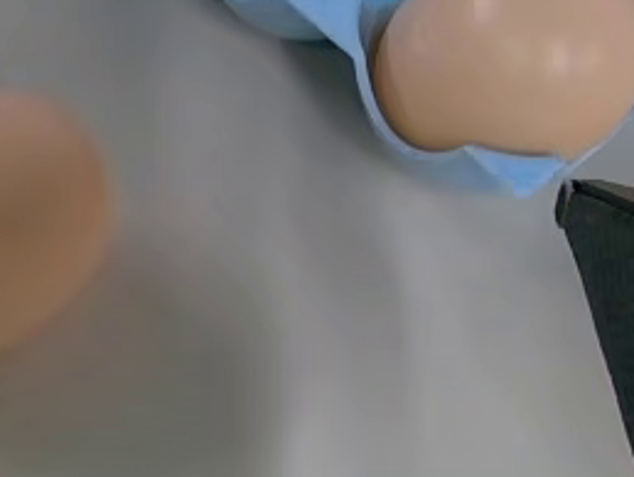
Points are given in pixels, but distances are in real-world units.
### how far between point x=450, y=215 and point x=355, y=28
4.0 cm

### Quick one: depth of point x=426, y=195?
18.9 cm

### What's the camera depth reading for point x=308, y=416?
15.9 cm

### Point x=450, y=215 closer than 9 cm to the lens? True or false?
false

